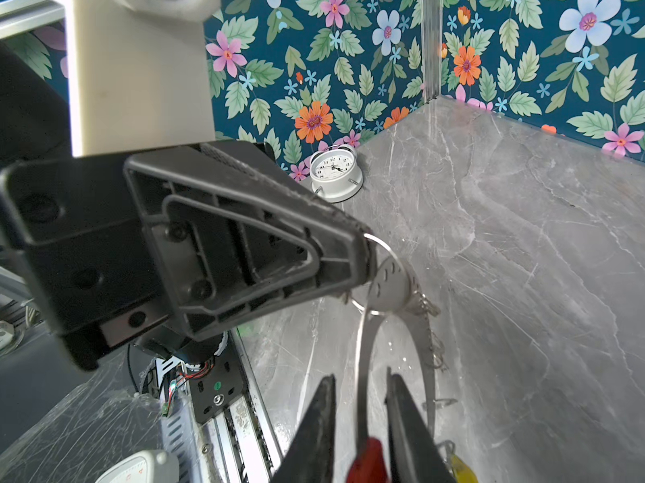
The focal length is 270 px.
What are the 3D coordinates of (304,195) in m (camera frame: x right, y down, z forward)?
(-0.005, -0.014, 0.088)

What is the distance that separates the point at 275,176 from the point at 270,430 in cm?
35.9

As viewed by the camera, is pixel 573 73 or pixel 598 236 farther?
pixel 573 73

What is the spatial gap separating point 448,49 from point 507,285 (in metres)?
0.626

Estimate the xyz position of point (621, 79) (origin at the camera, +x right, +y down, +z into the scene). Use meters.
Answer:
(0.517, -0.264, 0.394)

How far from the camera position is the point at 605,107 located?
16.98 inches

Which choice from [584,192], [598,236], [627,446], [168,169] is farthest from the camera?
[584,192]

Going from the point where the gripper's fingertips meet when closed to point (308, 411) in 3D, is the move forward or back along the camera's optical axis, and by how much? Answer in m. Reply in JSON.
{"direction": "back", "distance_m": 0.020}

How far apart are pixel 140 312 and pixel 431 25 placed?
84.9 centimetres

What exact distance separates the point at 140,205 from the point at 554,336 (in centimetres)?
42.2

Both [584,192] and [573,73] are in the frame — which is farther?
[573,73]

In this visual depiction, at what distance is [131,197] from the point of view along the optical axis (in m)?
0.102

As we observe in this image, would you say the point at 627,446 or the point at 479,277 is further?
the point at 479,277

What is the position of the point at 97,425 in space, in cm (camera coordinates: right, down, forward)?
(-31.0, 24.1, 43.7)

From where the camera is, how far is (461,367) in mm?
322

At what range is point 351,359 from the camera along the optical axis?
37.6 cm

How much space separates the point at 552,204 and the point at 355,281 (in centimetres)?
50.8

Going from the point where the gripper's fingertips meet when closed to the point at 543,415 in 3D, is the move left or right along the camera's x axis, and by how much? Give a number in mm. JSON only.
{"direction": "right", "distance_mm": 226}

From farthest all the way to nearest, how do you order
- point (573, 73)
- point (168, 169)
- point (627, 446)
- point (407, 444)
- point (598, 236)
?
1. point (573, 73)
2. point (598, 236)
3. point (627, 446)
4. point (168, 169)
5. point (407, 444)

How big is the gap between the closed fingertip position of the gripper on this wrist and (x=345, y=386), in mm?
293

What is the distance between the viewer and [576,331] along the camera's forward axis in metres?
0.299

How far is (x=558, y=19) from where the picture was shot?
43.1 cm

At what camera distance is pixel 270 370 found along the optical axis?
406mm

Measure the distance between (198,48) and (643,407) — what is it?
46.9cm

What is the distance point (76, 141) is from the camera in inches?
4.27

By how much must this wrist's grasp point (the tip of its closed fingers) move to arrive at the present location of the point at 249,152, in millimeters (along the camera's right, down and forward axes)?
(-41, -81, 18)

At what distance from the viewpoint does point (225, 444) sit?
36.6 cm
